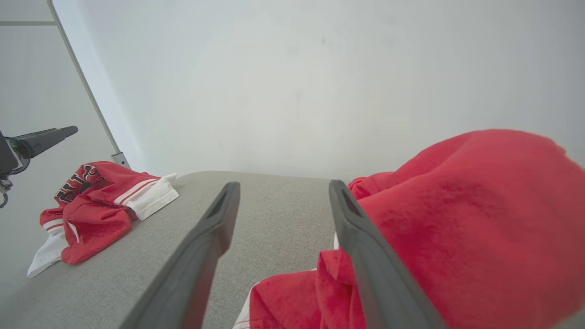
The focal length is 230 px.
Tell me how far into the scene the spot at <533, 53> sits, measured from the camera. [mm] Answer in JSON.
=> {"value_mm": 318}
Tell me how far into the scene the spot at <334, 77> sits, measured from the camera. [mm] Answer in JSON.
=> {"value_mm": 479}
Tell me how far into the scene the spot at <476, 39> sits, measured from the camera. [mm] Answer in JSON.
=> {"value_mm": 345}
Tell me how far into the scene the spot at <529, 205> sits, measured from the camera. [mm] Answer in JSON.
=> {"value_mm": 85}
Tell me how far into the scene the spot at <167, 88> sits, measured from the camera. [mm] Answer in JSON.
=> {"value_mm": 761}
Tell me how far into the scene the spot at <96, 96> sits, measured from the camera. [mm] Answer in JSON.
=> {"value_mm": 892}
